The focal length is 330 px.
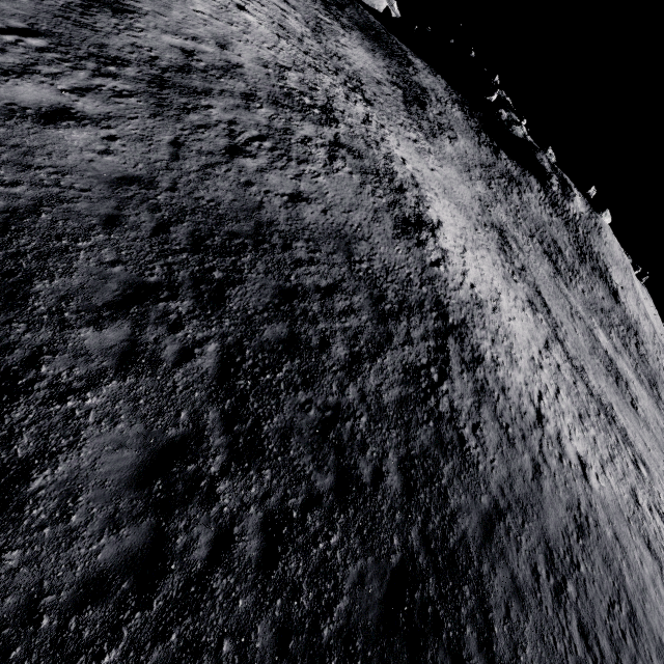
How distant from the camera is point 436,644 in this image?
7.22 m

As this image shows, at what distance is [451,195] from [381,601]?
115 feet

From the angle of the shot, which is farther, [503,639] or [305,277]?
[305,277]

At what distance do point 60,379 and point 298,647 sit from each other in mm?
6780

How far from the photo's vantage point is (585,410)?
853 inches

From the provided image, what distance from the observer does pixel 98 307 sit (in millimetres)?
7609

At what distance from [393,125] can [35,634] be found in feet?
133

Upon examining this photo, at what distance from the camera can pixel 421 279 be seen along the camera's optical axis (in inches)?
655

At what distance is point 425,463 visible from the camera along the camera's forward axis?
32.8 feet

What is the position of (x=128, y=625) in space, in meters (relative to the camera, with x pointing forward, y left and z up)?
(5.20, 3.20, -4.59)

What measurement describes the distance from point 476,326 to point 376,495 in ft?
38.9

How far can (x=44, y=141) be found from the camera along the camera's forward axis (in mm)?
9094

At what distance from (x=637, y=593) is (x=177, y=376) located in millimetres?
17740

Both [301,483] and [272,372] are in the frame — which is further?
[272,372]

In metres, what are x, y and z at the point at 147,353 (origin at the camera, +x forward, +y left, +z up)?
(7.64, 4.24, -0.49)

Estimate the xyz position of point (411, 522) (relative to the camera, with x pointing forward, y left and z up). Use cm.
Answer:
(862, -206, -494)

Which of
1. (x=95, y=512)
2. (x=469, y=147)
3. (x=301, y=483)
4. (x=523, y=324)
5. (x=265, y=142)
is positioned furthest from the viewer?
(x=469, y=147)

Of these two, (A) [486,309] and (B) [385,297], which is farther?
(A) [486,309]

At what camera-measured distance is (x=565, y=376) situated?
2334cm

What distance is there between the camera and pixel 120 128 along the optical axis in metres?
10.8

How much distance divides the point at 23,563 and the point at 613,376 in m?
47.4

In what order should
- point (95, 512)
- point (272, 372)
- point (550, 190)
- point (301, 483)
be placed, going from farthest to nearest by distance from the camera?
1. point (550, 190)
2. point (272, 372)
3. point (301, 483)
4. point (95, 512)

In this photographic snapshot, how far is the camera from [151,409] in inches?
278
